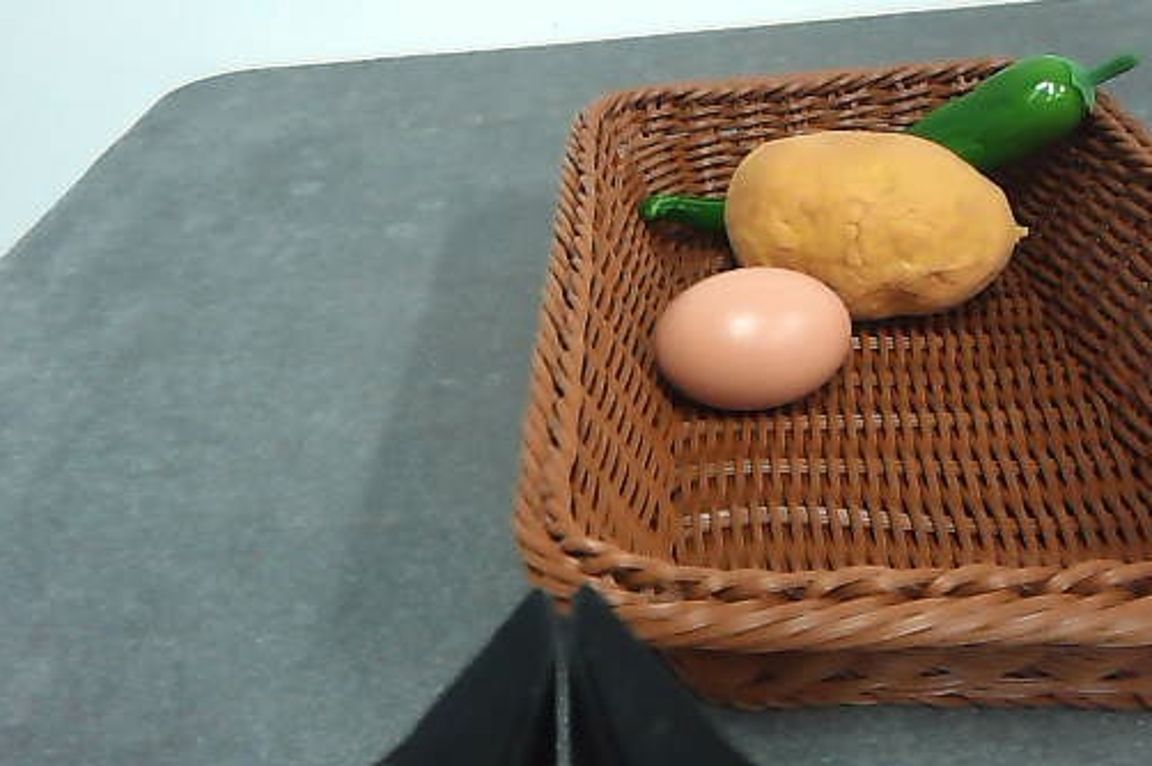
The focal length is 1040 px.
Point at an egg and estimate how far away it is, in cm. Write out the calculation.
Pixel: (751, 335)
Edge pixels: (655, 339), (850, 339)
Apparent span = 850 - 655 = 195 px
Real span ≈ 5.9 cm
Distance from the camera = focal length × real span / apparent span = 1040 × 5.9 / 195 = 31.5 cm
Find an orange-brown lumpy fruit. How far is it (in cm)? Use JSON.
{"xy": [873, 223], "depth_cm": 32.6}
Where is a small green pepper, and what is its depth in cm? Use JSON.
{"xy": [1006, 113], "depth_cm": 36.9}
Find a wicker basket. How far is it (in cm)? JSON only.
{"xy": [891, 608], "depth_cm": 19.2}
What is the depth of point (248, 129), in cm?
63.0
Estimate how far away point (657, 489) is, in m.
0.289
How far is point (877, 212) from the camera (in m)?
0.325
